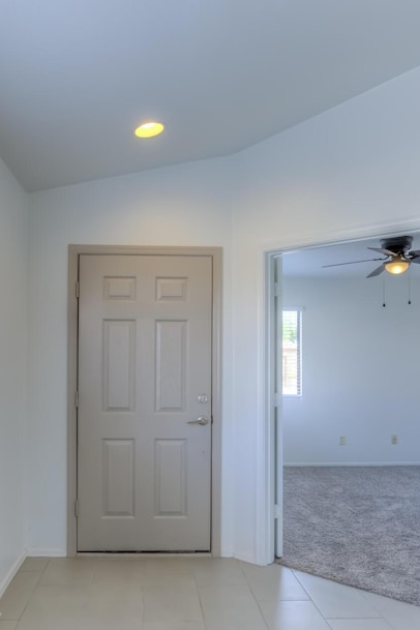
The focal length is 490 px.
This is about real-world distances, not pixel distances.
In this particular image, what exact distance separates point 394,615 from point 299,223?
2212 mm

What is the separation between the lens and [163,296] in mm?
3281

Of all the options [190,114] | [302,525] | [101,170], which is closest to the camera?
[190,114]

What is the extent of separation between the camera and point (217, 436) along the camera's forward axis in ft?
10.5

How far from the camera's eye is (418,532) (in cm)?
381

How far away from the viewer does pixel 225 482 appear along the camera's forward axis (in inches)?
125

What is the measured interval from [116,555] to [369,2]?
10.4 feet

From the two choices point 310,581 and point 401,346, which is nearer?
point 310,581

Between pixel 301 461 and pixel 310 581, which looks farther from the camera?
pixel 301 461

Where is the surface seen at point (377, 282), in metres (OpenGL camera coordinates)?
(2.17, 0.38, -6.70)

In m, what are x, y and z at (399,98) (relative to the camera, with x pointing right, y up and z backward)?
(0.97, 1.10, -2.77)

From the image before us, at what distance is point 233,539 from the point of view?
3.12m

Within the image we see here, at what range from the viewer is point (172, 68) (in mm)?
2202

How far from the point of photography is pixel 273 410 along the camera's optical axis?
10.4 ft

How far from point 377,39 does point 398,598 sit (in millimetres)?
2776

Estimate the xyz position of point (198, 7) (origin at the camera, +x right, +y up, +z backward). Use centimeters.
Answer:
(-5, 107, -187)

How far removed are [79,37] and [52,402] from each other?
2095 millimetres

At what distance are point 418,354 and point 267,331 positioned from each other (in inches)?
169

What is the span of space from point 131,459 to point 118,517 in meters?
0.39

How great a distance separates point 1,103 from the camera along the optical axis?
2.21 meters

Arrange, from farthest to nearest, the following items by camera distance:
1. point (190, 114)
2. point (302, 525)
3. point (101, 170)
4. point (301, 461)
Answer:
point (301, 461) → point (302, 525) → point (101, 170) → point (190, 114)

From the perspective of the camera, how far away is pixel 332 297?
6717 mm
